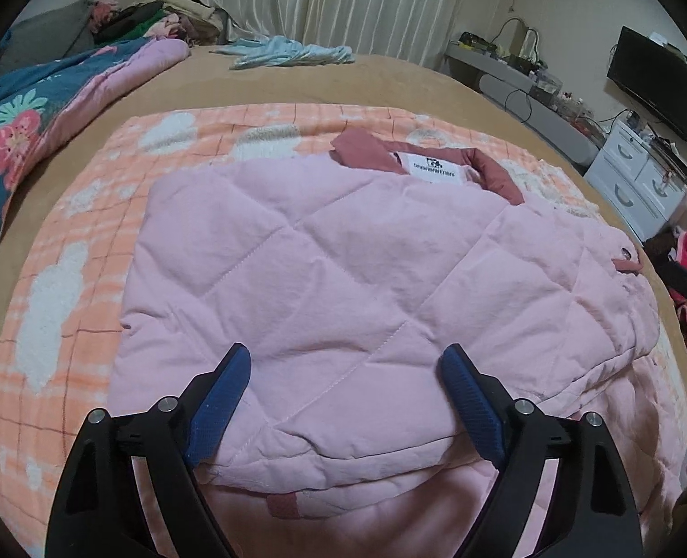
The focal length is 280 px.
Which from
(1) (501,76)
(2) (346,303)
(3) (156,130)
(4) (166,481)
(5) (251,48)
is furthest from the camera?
(1) (501,76)

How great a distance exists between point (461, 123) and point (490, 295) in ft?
1.853

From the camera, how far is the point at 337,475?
8.4cm

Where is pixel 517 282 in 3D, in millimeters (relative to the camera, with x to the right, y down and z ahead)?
(92, 2, 127)

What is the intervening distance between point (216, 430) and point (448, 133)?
0.499 meters

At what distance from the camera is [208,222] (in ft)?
0.423

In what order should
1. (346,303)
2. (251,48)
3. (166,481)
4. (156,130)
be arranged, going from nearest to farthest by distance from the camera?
(166,481) → (346,303) → (156,130) → (251,48)

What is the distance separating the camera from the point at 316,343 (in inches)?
4.36

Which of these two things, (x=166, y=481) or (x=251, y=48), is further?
(x=251, y=48)

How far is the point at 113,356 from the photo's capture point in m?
0.129

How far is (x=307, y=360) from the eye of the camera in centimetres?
10.9

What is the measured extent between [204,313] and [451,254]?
12.1 cm

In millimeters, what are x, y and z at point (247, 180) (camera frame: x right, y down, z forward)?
(-56, -58, 149)

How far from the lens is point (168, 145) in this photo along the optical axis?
0.907ft

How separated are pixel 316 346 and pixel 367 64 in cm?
112.2

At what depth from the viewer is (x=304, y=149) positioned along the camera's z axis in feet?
0.988

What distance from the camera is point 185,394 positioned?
7.5cm

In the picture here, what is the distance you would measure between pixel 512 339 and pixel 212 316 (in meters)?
0.137

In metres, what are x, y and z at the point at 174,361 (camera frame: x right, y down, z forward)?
(-0.069, 0.034, 0.095)

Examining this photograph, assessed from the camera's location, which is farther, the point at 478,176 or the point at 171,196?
the point at 478,176

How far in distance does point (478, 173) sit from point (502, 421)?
32.2 centimetres

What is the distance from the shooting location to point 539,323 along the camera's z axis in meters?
0.116

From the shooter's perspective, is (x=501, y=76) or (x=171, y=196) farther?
(x=501, y=76)
